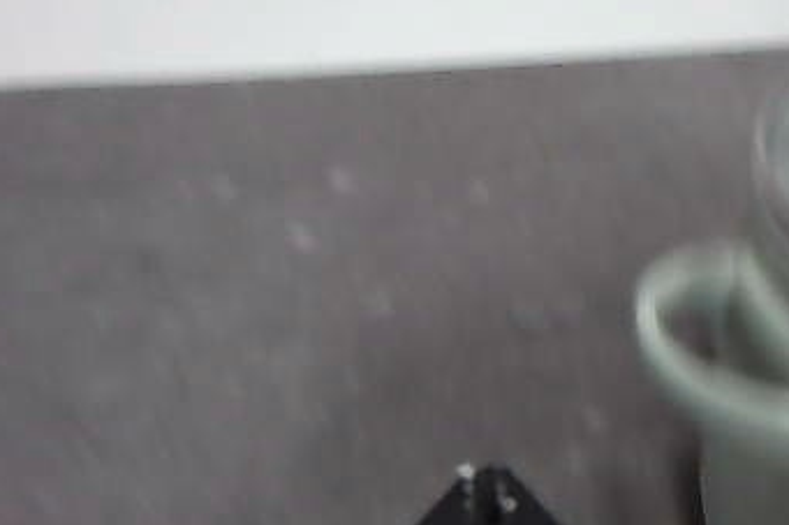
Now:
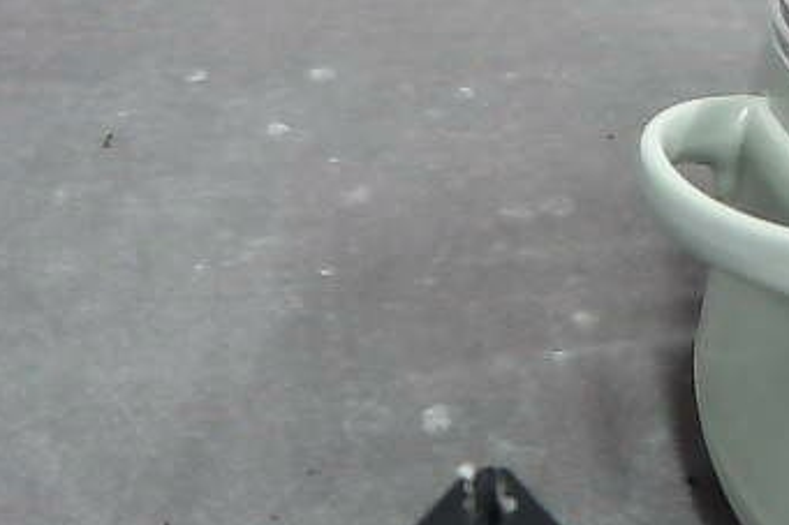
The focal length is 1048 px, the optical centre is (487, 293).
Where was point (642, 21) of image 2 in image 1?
[647, 114]
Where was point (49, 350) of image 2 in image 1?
[94, 472]
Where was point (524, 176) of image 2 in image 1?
[537, 279]
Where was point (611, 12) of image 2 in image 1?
[618, 105]
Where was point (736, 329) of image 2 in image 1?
[734, 457]
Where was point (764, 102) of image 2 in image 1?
[747, 256]
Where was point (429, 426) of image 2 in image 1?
out of view
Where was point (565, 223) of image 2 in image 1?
[578, 326]
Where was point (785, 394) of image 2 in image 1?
out of view
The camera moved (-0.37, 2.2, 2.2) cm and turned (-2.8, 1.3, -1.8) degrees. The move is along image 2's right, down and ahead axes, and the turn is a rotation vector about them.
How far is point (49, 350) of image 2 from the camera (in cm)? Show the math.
Same point in image 1: (94, 472)
Lens distortion: small
Without the rotation = (94, 472) rotated by (2.8, -1.3, 1.8) degrees = (65, 408)
Disparity in y = 408 - 350 = 58 px
Pixels from centre = 408 - 293 = 115 px
Depth = (focal length × move down - pixels from centre × move ahead) / disparity = (1048 × 2.2 - 115 × 2.2) / 58 = (2305.6 - 253) / 58 = 2052.6 / 58 = 35.4 cm
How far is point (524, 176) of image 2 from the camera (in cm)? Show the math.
Same point in image 1: (537, 279)
Lens distortion: small
Without the rotation = (537, 279) rotated by (2.8, -1.3, 1.8) degrees = (514, 229)
Disparity in y = 229 - 176 = 53 px
Pixels from centre = 229 - 293 = -64 px
Depth = (focal length × move down - pixels from centre × move ahead) / disparity = (1048 × 2.2 - (-64) × 2.2) / 53 = (2305.6 - (-140.8)) / 53 = 2446.4 / 53 = 46.2 cm
